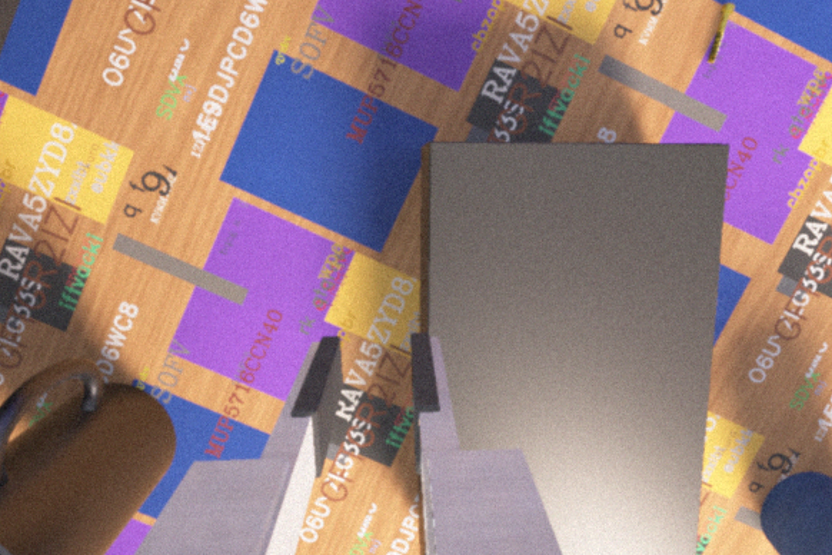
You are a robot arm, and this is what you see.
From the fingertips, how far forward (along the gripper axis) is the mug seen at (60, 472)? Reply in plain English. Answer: In the gripper's forward direction, the gap from the tips to the mug seen at (60, 472) measures 0.058 m.
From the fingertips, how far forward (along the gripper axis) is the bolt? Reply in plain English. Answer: In the gripper's forward direction, the gap from the tips to the bolt measures 0.144 m.
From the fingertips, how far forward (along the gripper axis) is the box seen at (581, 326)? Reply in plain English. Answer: In the gripper's forward direction, the gap from the tips to the box measures 0.072 m.
